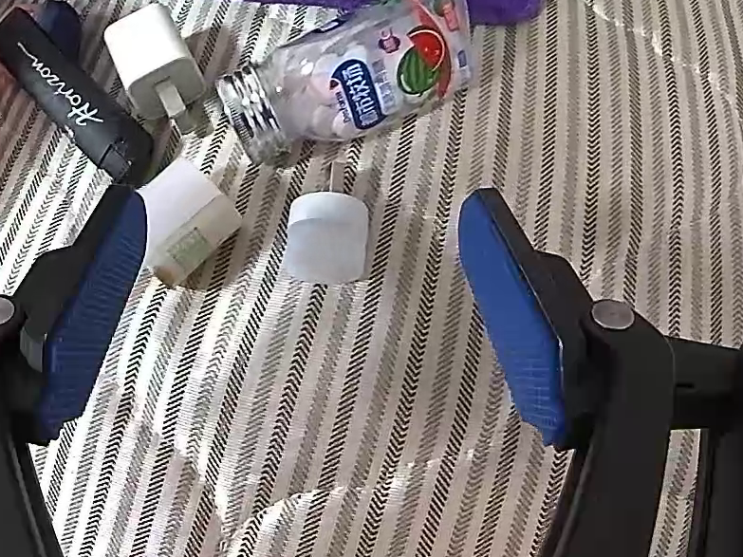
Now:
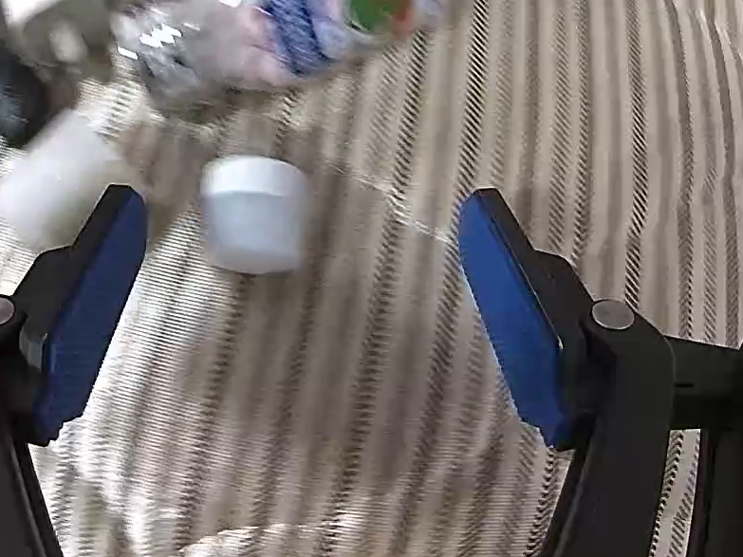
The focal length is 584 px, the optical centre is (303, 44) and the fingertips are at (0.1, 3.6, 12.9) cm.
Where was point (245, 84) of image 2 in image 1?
[319, 136]
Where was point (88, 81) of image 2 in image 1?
[189, 133]
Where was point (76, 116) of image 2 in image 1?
[178, 161]
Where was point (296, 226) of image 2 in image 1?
[358, 246]
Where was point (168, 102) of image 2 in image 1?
[256, 149]
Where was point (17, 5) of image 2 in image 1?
[126, 70]
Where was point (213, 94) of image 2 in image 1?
[292, 143]
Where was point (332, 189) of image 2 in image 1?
[388, 218]
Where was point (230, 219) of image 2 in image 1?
[304, 241]
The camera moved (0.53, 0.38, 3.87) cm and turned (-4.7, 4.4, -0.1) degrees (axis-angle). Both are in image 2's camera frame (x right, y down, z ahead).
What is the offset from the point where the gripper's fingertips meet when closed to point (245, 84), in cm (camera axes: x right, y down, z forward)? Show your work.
In image 1: (319, 136)
Lens distortion: small
With the camera's turn undone = (319, 136) rotated by (4.7, -4.4, 0.1) degrees = (274, 87)
Disparity in x = 274 − 245 = 29 px
Pixels from centre = 274 − 303 = -29 px
Depth = (focal length × move right − pixels from centre × move ahead) / disparity = (584 × 0.53 − (-29) × 3.87) / 29 = (309.52 − (-112.23)) / 29 = 421.75 / 29 = 14.5 cm
Right of the camera = (x − centre x) × depth / focal length = (245 − 303) × 14.5 / 584 = -1.4 cm
Down from the camera = (y − centre y) × depth / focal length = (84 − 44) × 14.5 / 584 = 1.0 cm
Offset = (right, down, depth) − fingertips = (-1.4, 1.0, 14.5) − (0.1, 3.6, 12.9) = (-1.5, -2.6, 1.6) cm
Would closing now pinch that exact spot? no
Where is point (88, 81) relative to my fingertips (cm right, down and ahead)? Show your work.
In image 1: (189, 133)
Lens distortion: too large to triangulate
Estimated depth ≈ 16.1 cm
Right of the camera ≈ -6.2 cm
Down from the camera ≈ 1.1 cm
Offset = (right, down, depth) − fingertips = (-6.2, 1.1, 16.1) − (0.1, 3.6, 12.9) = (-6.3, -2.5, 3.2) cm
Would closing now pinch that exact spot? no
